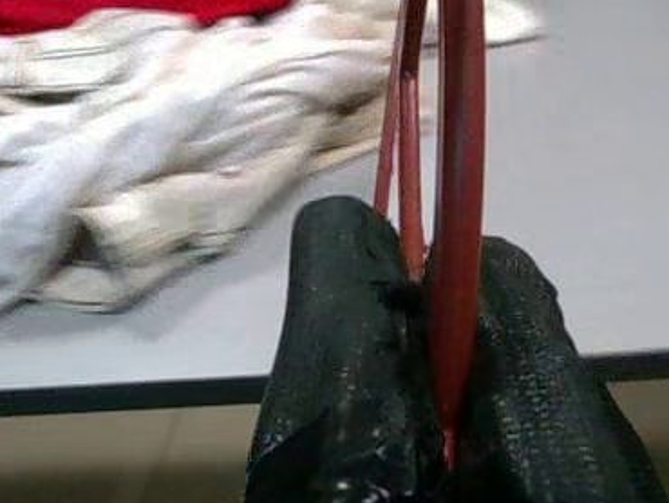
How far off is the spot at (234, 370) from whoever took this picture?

29.7 centimetres

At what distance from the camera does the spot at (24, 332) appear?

33.8 centimetres

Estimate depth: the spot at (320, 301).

6.9 centimetres

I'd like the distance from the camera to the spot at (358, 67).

43.9 centimetres

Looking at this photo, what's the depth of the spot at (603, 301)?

30.5 centimetres

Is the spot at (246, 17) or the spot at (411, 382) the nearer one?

the spot at (411, 382)

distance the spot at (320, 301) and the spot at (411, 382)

1.2 centimetres

